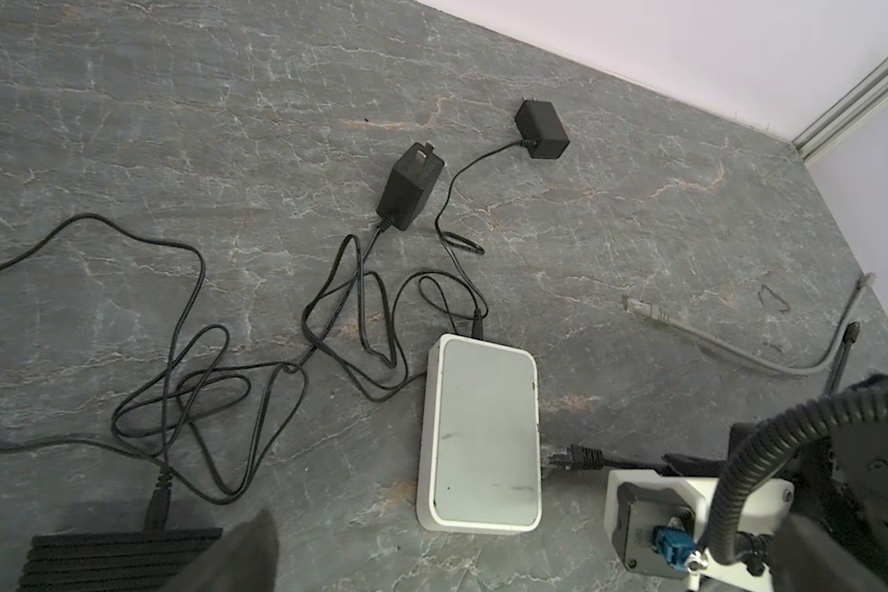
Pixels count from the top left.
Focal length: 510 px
> Distance from the jaw tips to the plug at x=418, y=168 along the approach axis?
Still 28.2 centimetres.
> how much left or right till im lined up with the plug at x=418, y=168
5.9 centimetres to the left to line up with the plug at x=418, y=168.
